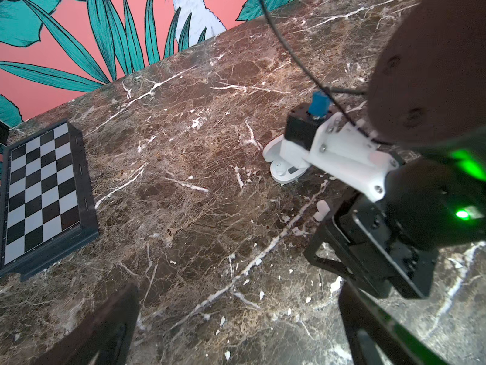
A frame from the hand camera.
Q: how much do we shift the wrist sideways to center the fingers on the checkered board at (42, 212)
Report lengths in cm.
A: 29.3 centimeters left
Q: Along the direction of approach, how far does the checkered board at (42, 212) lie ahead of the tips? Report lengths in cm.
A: Approximately 20.0 centimeters
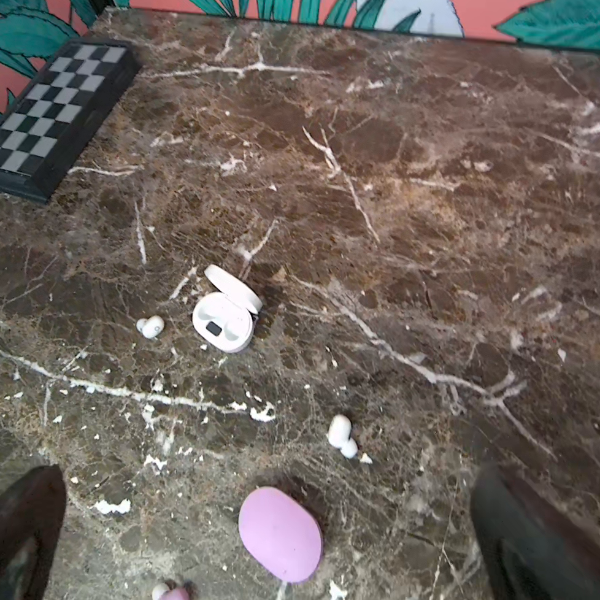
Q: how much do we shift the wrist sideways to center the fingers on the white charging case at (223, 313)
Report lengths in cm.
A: 3.5 centimeters left
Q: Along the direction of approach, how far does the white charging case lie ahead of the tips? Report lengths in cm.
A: Approximately 24.5 centimeters
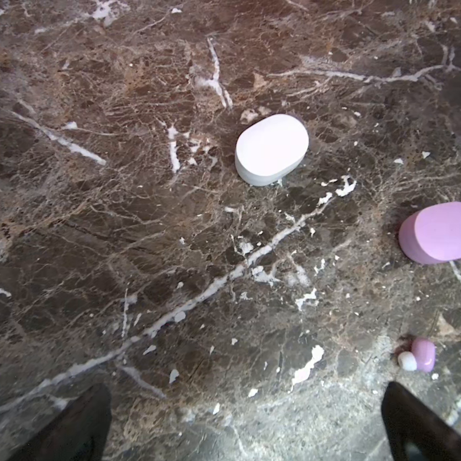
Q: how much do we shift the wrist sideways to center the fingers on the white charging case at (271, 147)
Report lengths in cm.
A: 2.4 centimeters right
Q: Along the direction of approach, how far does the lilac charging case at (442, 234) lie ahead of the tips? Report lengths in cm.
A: Approximately 12.1 centimeters
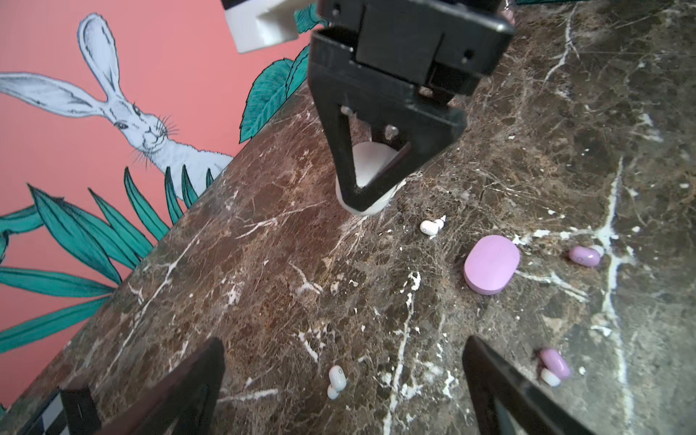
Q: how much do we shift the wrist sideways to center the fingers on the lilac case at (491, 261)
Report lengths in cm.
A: 15.5 centimeters right
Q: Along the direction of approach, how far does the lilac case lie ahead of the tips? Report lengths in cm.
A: Approximately 13.5 centimeters
